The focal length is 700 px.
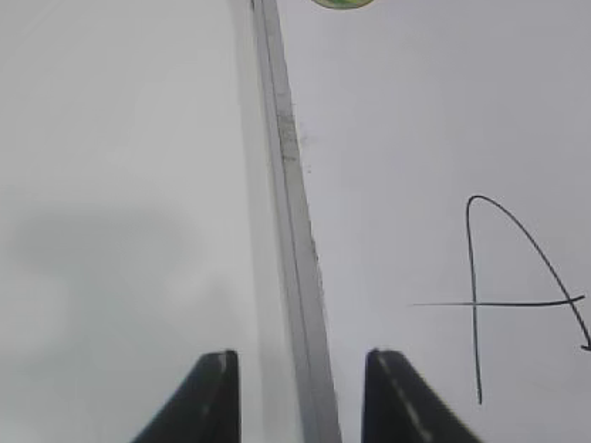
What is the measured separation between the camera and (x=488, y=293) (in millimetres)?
372

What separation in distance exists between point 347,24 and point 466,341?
26.8 cm

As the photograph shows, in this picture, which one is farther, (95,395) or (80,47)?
(80,47)

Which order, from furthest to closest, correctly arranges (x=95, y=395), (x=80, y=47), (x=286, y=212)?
(x=80, y=47) → (x=286, y=212) → (x=95, y=395)

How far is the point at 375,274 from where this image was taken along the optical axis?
379 mm

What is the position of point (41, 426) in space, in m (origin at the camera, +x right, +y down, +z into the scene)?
(-0.119, 0.096, 0.329)

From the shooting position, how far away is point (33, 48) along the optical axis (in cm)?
50.3

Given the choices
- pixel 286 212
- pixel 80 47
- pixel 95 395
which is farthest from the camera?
pixel 80 47

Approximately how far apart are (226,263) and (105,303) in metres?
0.067

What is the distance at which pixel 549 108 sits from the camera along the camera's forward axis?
45.9cm

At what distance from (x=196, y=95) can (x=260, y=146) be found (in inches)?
2.61

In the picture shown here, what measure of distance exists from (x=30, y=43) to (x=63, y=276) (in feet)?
0.702

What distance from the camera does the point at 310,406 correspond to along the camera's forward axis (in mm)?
331

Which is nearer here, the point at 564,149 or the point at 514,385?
the point at 514,385

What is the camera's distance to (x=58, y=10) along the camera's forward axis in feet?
1.747

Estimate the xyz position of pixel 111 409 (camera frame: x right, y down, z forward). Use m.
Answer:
(-0.088, 0.090, 0.334)

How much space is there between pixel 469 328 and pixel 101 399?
0.610 feet

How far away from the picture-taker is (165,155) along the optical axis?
43.8cm

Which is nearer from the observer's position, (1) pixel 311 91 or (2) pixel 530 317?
(2) pixel 530 317

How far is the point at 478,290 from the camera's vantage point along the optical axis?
1.224 feet

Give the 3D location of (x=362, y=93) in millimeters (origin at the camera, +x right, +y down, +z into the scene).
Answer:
(46, -87, 472)

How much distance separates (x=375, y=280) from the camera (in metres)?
0.377

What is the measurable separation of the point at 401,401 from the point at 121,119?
39.4 cm
